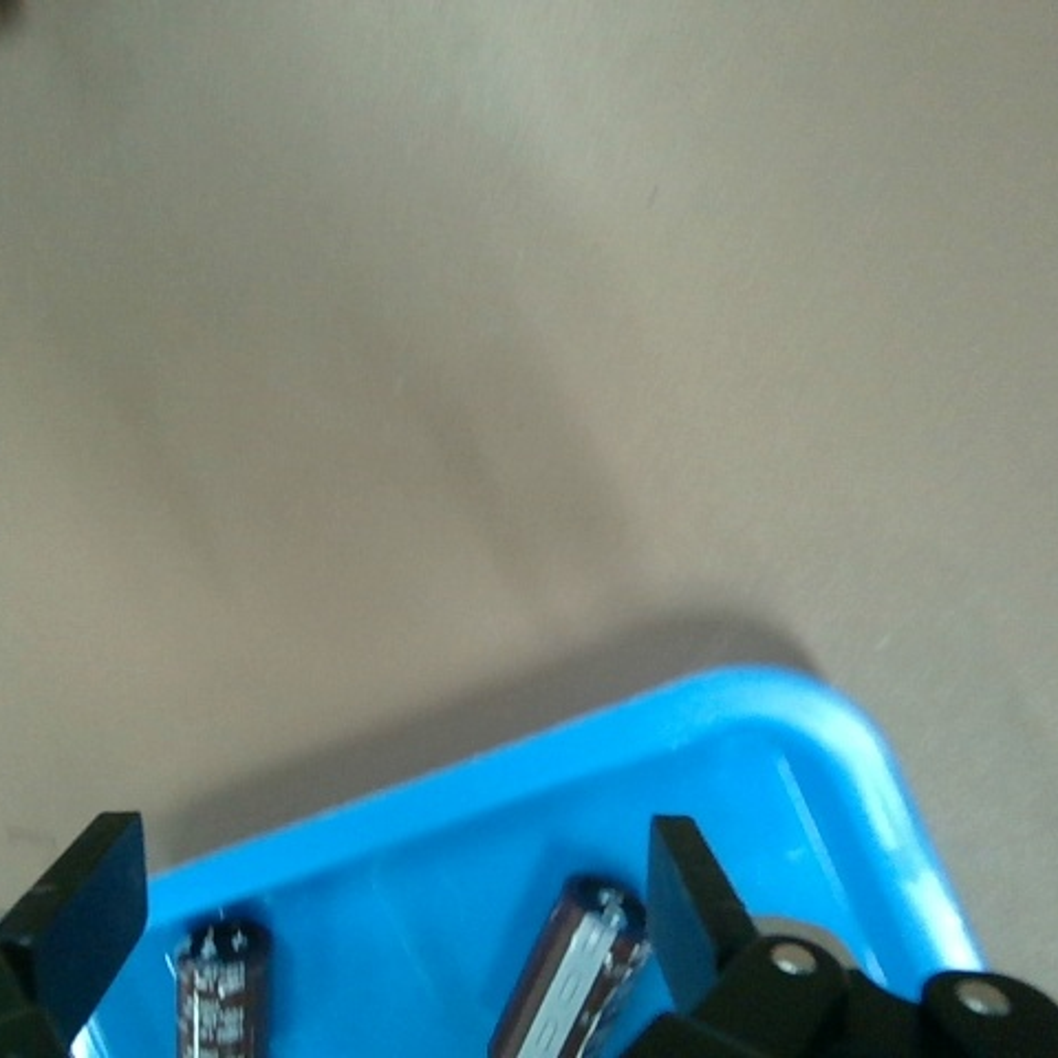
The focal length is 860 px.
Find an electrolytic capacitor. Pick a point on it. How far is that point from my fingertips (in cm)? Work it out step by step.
Where the fingertips would meet: at (396, 861), depth ~ 16.4 cm
Electrolytic capacitor: at (591, 948), depth ~ 23.6 cm
Ahead = object depth - fingertip depth = 23.6 - 16.4 = 7.2 cm
Right of the fingertips ~ 5.0 cm
Down from the fingertips ~ 5.2 cm
Distance = sqrt(ahead**2 + right**2 + down**2) = sqrt(7.2**2 + 5.0**2 + 5.2**2) = 10.2 cm
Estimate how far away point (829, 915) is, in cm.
24.0
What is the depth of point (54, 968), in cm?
11.7
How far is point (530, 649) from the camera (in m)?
0.255
